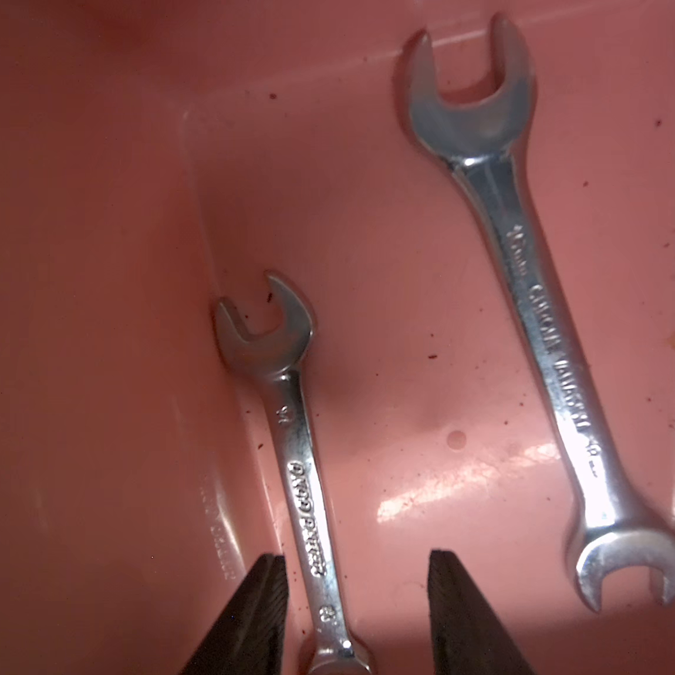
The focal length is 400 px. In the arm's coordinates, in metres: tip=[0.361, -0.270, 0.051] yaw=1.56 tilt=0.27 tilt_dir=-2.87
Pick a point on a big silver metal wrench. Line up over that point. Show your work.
Big silver metal wrench: at (474, 135)
Going straight down, the gripper lands at: (369, 484)
Gap right in the picture ≈ 0.027 m
Gap up in the picture ≈ 0.097 m
Picture right, in the arm's axes = (cos(yaw), sin(yaw)) = (cos(1.56), sin(1.56)) = (0.011, 1.000)
Picture up, in the arm's axes = (-sin(yaw), cos(yaw)) = (-1.000, 0.011)
Move = gap right * picture right + gap up * picture up = 0.027 * (0.011, 1.000) + 0.097 * (-1.000, 0.011) = (-0.097, 0.028) m
New position = tip + move = (0.361, -0.270) + (-0.097, 0.028) = (0.264, -0.242) m
Distance to move = sqrt((-0.097)^2 + 0.028^2) = 0.101 m
Lined up already (within 0.02 m)? 0.101 >= 0.02, so no
